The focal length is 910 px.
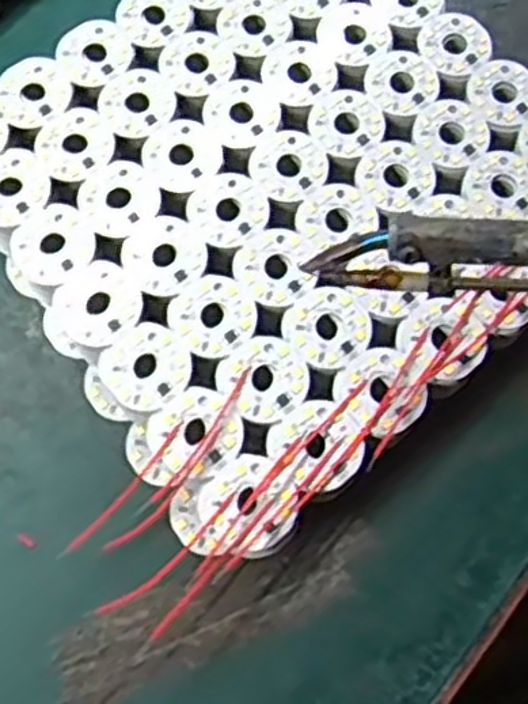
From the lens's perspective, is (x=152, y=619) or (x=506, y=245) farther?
(x=152, y=619)

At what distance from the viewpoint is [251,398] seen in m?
0.337

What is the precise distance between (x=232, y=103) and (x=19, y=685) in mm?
231

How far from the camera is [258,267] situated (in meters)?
0.350

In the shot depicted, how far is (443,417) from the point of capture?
1.203ft

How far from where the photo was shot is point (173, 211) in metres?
0.359

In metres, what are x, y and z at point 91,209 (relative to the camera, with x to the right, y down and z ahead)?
(-0.068, -0.056, 0.358)

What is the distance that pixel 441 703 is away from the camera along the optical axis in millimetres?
339

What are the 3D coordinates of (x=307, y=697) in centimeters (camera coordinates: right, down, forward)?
(1.6, 12.0, 34.1)

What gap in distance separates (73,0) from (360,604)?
29.1cm

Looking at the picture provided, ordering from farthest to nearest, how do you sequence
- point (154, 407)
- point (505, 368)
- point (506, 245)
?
1. point (505, 368)
2. point (154, 407)
3. point (506, 245)

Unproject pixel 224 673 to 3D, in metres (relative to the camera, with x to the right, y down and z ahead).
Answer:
(-0.013, 0.112, 0.343)

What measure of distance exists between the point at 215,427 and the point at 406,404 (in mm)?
70

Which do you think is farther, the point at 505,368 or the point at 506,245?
the point at 505,368

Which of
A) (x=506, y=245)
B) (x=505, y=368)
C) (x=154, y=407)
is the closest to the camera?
(x=506, y=245)

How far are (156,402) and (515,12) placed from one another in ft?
0.833

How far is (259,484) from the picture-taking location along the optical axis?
1.084 ft

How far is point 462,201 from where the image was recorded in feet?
1.170

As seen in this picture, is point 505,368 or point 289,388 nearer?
point 289,388

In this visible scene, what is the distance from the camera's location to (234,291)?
34.7 centimetres

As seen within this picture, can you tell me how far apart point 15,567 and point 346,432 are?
13.2 cm

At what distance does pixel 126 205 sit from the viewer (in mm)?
358

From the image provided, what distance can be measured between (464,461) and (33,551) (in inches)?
6.57
